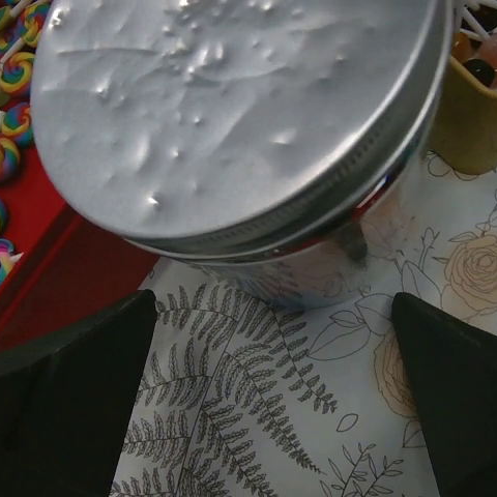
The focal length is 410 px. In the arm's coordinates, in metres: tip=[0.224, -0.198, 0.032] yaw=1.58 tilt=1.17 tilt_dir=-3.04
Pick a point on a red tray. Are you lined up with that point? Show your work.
Red tray: pixel (75, 268)
Spot straight below the gripper: (273, 301)
Error right in the picture ~ -0.067 m
Error up in the picture ~ 0.010 m
Picture right, in the arm's axes = (cos(yaw), sin(yaw)) = (cos(1.58), sin(1.58)) = (-0.009, 1.000)
Picture up, in the arm's axes = (-sin(yaw), cos(yaw)) = (-1.000, -0.009)
Move = error right * picture right + error up * picture up = -0.067 * (-0.009, 1.000) + 0.010 * (-1.000, -0.009) = (-0.009, -0.067) m
New position = tip + move = (0.224, -0.198) + (-0.009, -0.067) = (0.215, -0.265) m
Distance to move = sqrt((-0.009)**2 + (-0.067)**2) = 0.068 m
Lined up (within 0.02 m)? 0.068 >= 0.02, so no
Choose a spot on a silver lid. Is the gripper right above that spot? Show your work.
Silver lid: pixel (204, 124)
Spot straight below the gripper: (273, 301)
Error right in the picture ~ 0.010 m (as if seen from straight overhead; perspective puts the point's pixel left of the landing spot)
Error up in the picture ~ 0.016 m
Picture right, in the arm's axes = (cos(yaw), sin(yaw)) = (cos(1.58), sin(1.58)) = (-0.009, 1.000)
Picture up, in the arm's axes = (-sin(yaw), cos(yaw)) = (-1.000, -0.009)
Move = error right * picture right + error up * picture up = 0.010 * (-0.009, 1.000) + 0.016 * (-1.000, -0.009) = (-0.016, 0.010) m
New position = tip + move = (0.224, -0.198) + (-0.016, 0.010) = (0.208, -0.188) m
Distance to move = sqrt((-0.016)**2 + 0.010**2) = 0.019 m
Lined up (within 0.02 m)? 0.019 < 0.02, so yes
